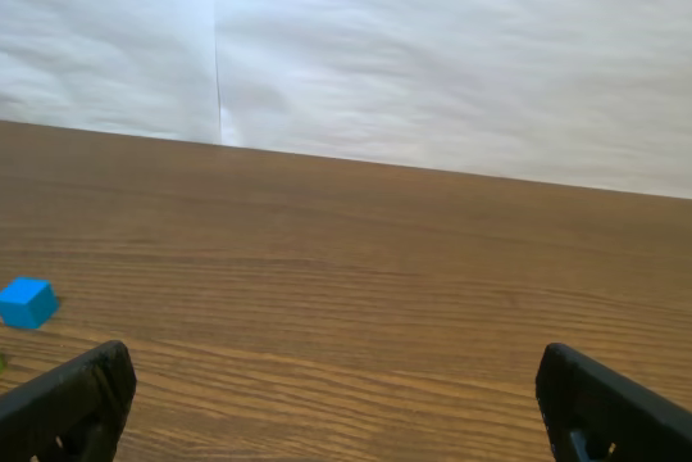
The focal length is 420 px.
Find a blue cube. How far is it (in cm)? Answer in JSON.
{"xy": [26, 302], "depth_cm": 30.5}
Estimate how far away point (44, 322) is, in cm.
32.2
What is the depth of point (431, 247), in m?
0.458
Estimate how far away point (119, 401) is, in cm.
9.5
